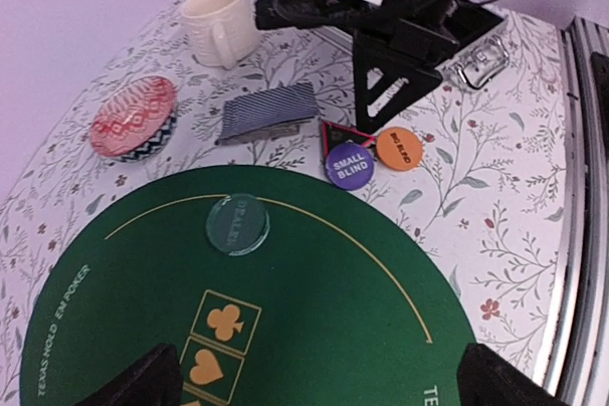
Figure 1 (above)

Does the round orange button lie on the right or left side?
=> Right.
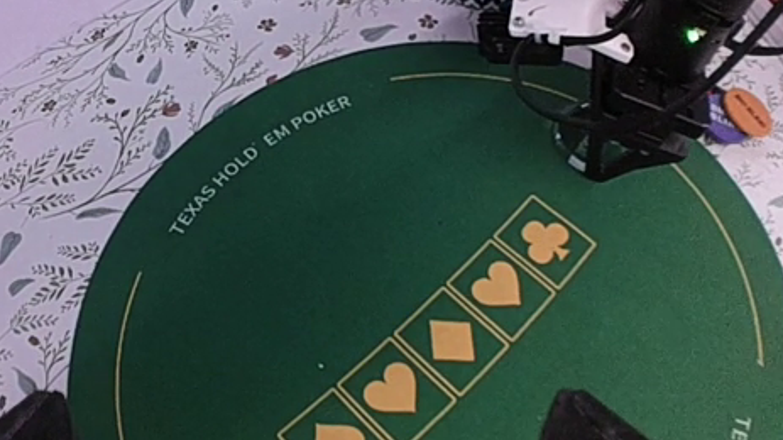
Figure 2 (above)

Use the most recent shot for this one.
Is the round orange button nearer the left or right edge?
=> Right.
